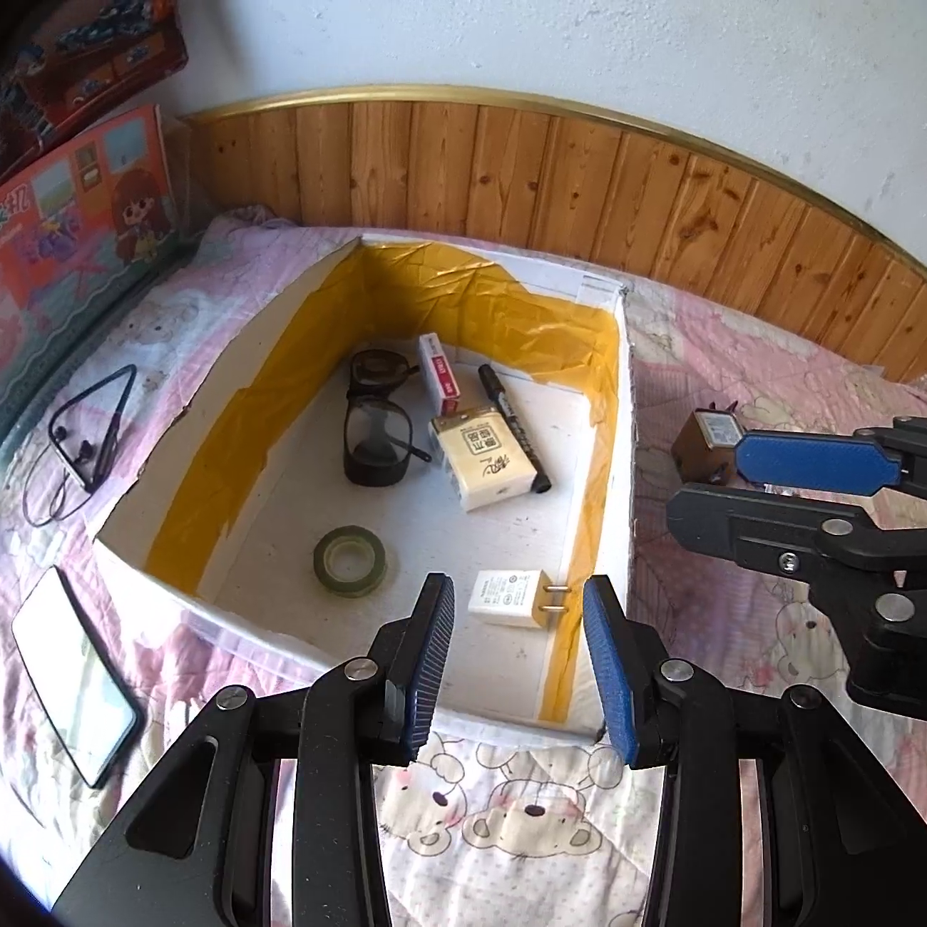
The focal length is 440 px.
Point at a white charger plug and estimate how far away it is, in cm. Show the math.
Location: (510, 597)
Edges: (470, 599), (552, 599)
Span in pixels = 552 - 470 = 82 px
Real span ≈ 4.8 cm
Depth = focal length * real span / span in pixels = 440 * 4.8 / 82 = 25.8 cm
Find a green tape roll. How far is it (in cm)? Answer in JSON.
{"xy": [350, 560], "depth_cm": 26.3}
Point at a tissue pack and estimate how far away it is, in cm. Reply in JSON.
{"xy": [481, 464], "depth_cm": 30.2}
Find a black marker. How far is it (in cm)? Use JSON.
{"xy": [513, 435], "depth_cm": 32.5}
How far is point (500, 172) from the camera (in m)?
0.484
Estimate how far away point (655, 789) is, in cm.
20.4
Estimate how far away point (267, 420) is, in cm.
26.8
